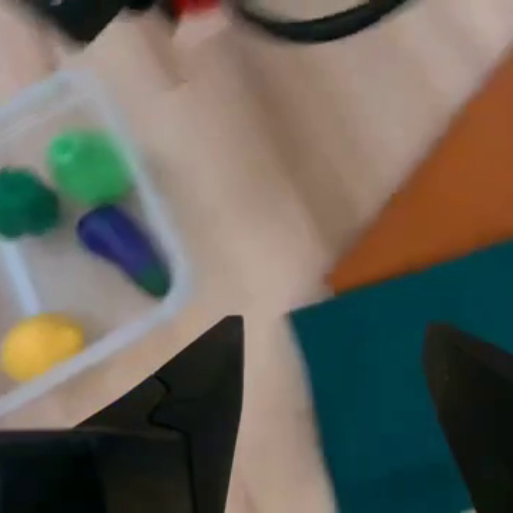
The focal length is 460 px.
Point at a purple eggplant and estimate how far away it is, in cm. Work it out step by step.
Position in the image: (113, 235)
Edges: (116, 266), (141, 230)
Span in pixels = √((141 - 116)² + (266 - 230)²) = 44 px
Real span ≈ 2.7 cm
Depth = focal length × real span / span in pixels = 460 × 2.7 / 44 = 28.2 cm
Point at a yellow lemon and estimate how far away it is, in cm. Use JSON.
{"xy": [43, 341], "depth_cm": 27.5}
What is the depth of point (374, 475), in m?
0.25
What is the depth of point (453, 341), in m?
0.09
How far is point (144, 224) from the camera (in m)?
0.32
